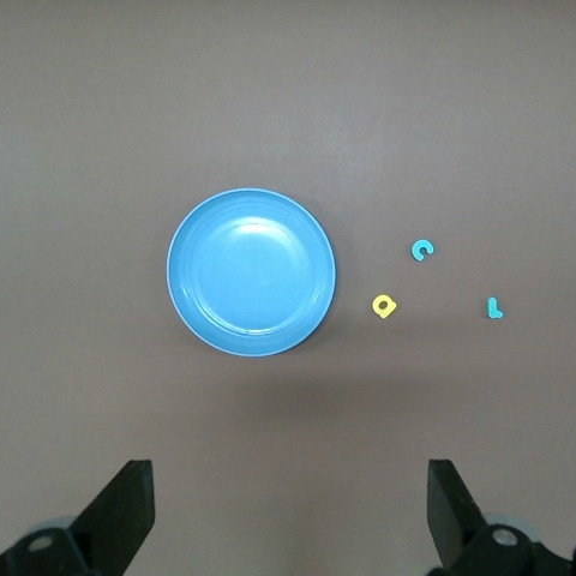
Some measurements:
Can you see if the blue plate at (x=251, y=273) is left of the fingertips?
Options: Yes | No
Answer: Yes
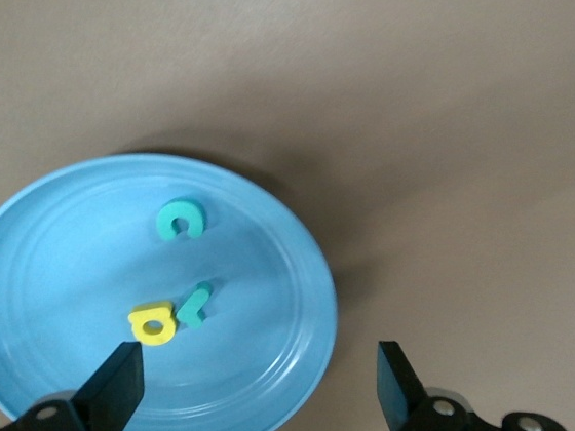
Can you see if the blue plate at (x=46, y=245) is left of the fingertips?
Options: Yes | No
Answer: Yes
